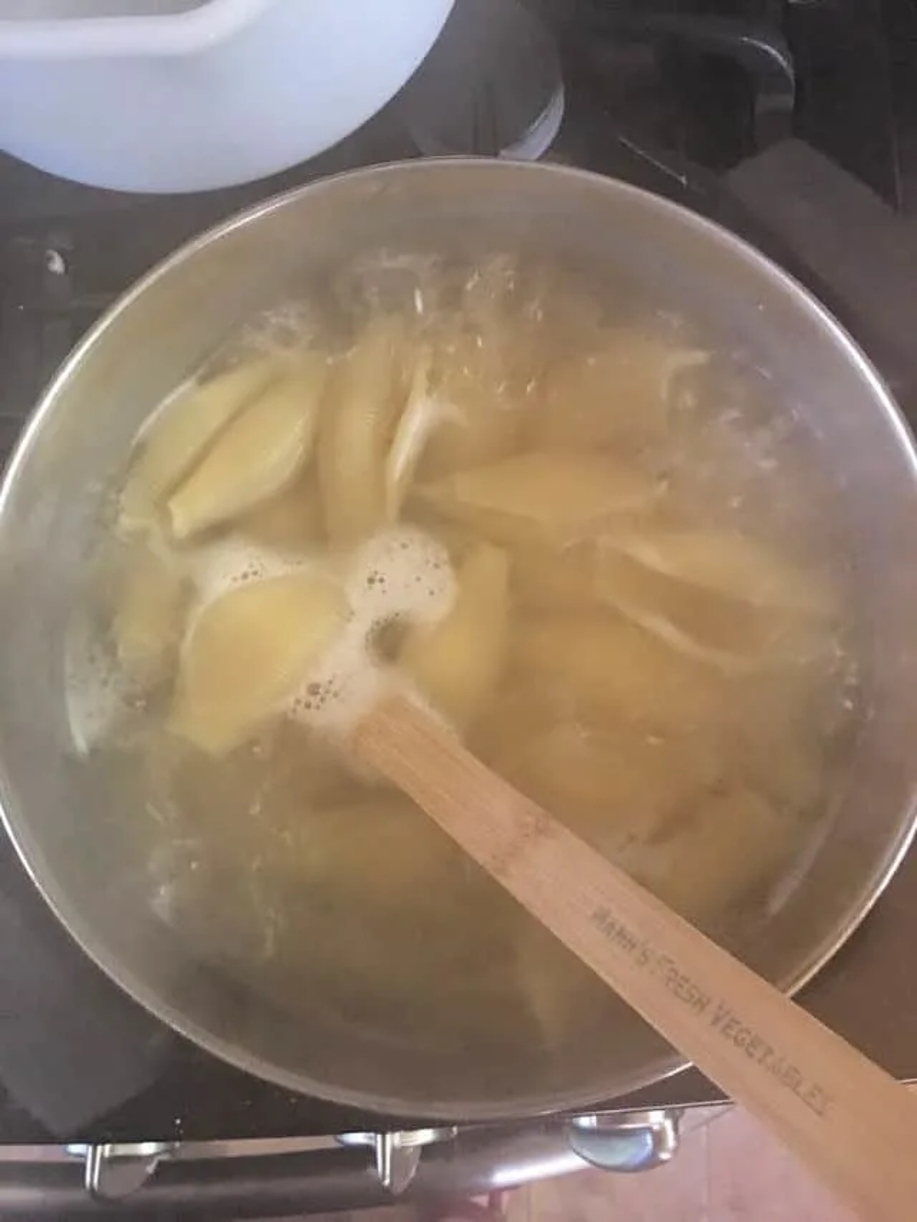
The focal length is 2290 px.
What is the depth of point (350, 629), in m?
0.612
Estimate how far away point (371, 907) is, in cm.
60.5
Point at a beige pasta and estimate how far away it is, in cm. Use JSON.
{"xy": [540, 496], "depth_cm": 60.9}
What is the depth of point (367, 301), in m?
0.635
